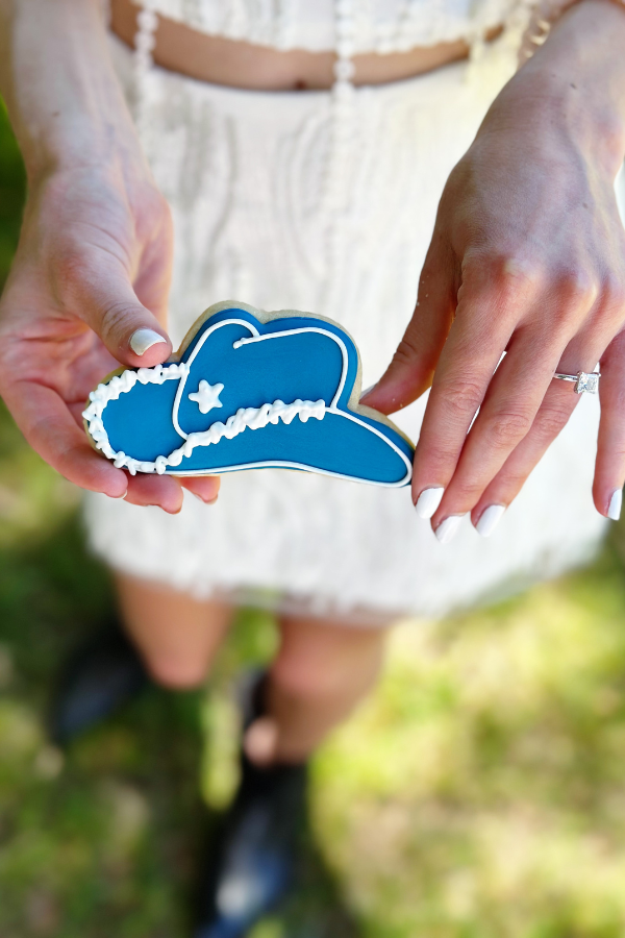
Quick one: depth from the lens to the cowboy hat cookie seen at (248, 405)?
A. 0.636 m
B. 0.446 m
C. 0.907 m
B.

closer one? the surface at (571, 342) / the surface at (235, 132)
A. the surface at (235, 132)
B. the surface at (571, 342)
B.

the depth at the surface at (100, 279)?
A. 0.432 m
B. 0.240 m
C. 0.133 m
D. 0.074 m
A.

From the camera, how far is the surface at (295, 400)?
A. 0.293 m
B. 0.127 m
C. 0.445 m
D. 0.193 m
C.

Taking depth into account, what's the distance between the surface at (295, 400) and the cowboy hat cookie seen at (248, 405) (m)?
0.016 m

